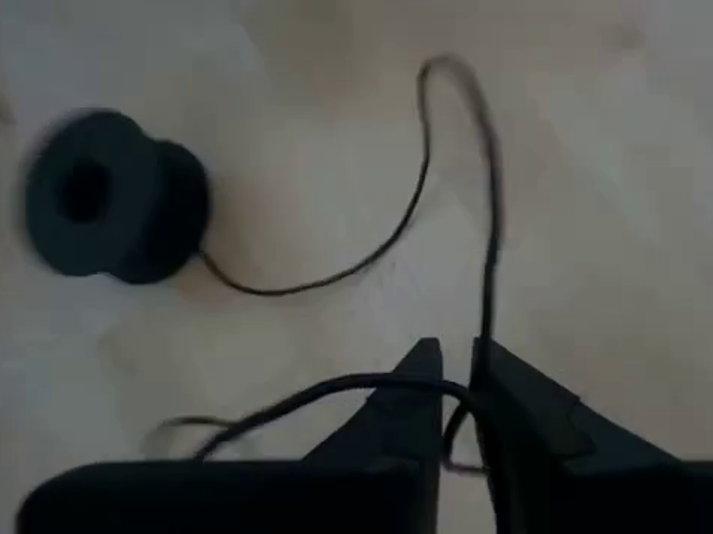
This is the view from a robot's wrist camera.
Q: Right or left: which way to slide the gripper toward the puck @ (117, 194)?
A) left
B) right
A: A
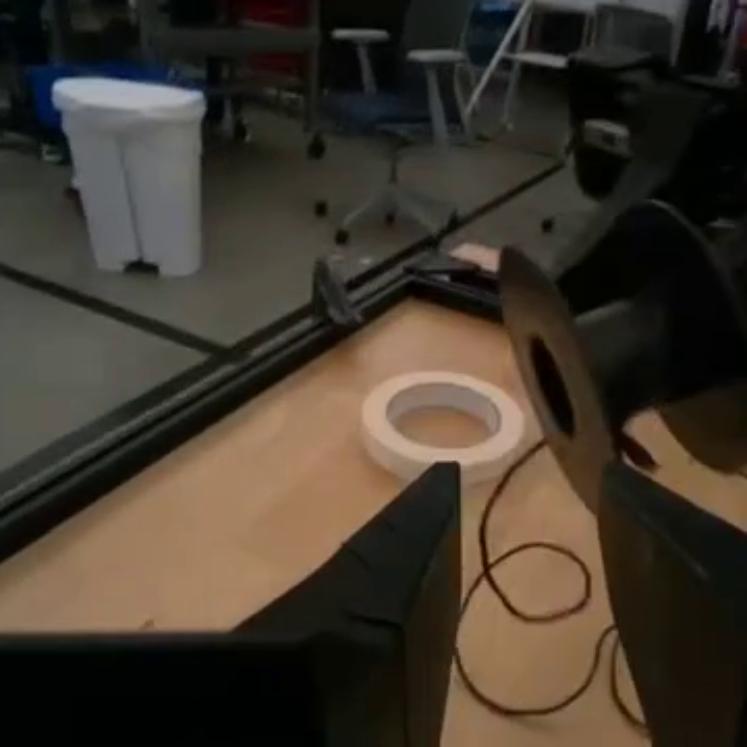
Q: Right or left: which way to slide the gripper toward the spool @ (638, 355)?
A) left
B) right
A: B
